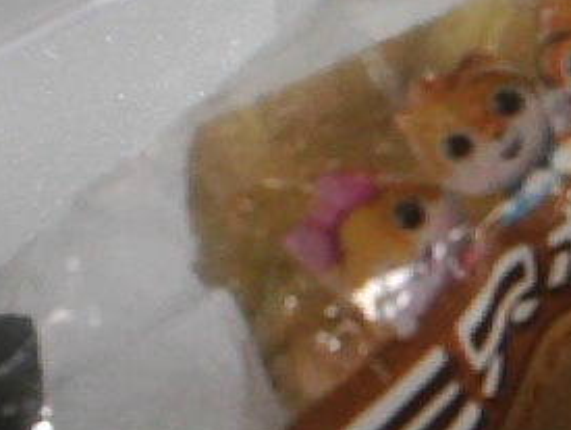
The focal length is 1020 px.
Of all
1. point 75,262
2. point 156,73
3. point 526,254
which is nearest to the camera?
point 526,254

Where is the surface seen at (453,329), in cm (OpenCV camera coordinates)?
(1.6, 1.1, 9.6)

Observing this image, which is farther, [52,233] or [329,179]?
[52,233]

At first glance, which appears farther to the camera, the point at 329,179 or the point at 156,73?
the point at 156,73

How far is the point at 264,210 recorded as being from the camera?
0.103 m

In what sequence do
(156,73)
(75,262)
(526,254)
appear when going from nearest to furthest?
1. (526,254)
2. (75,262)
3. (156,73)

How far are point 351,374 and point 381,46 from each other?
4.2 cm

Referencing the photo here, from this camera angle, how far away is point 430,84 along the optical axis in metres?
0.107

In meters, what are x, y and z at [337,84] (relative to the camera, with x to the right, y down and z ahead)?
(0.006, -0.015, 0.112)

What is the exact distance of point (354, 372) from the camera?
0.095 m

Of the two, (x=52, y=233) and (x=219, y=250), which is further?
(x=52, y=233)

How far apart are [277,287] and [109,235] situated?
19.1 centimetres

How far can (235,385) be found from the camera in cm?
10.1

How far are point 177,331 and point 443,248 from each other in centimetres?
3.1

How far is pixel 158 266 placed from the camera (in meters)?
0.270

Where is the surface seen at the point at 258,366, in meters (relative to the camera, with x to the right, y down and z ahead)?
(-0.003, 0.014, 0.098)

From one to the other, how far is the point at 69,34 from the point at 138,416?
0.262 metres

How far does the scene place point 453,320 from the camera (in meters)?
0.096

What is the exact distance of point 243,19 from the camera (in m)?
0.345

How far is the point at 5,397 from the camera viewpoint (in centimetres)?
9.5

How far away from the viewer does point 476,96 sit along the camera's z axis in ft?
0.344
